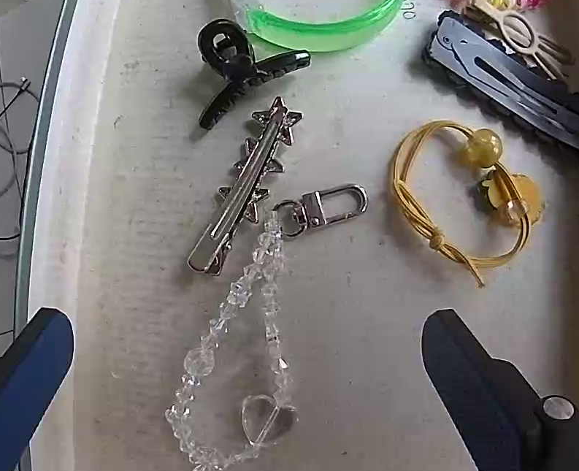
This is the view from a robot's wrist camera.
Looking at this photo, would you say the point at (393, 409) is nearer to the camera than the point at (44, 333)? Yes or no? no
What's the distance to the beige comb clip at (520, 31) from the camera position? About 15.3 cm from the camera.
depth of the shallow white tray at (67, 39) That's 13.3 cm.
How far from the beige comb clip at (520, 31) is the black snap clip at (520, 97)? Somewhere around 3.1 cm.
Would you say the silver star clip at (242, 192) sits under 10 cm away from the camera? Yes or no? no
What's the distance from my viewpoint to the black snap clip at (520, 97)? Roughly 14.9 cm.
